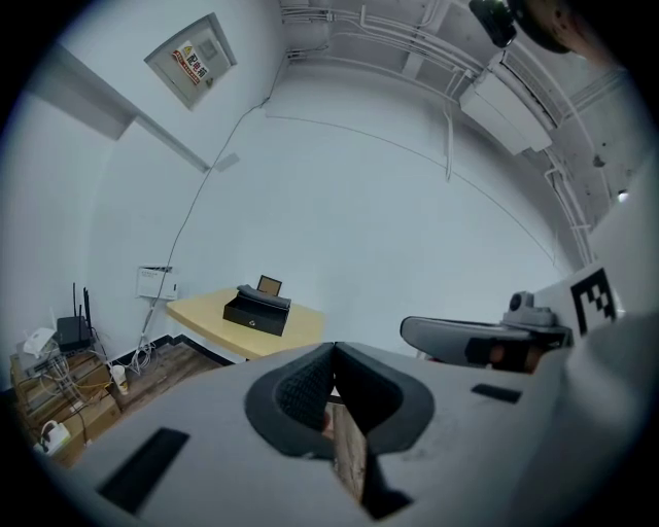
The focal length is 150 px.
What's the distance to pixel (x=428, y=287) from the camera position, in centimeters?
about 100.7 cm
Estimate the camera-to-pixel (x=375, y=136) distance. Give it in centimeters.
about 101.0 cm
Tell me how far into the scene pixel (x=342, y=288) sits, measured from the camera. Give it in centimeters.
about 99.7 cm
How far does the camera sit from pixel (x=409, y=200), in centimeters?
about 100.9 cm
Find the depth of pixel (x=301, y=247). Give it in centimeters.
about 99.4 cm
